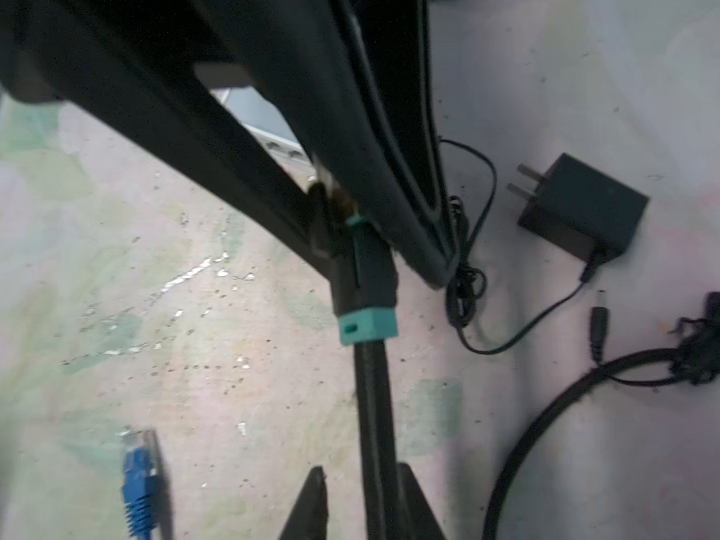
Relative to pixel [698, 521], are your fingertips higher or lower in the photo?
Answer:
higher
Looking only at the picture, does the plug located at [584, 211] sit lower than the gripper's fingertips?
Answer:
no
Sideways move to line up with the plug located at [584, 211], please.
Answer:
right by 4.7 inches
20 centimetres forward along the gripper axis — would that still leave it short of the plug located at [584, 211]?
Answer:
no
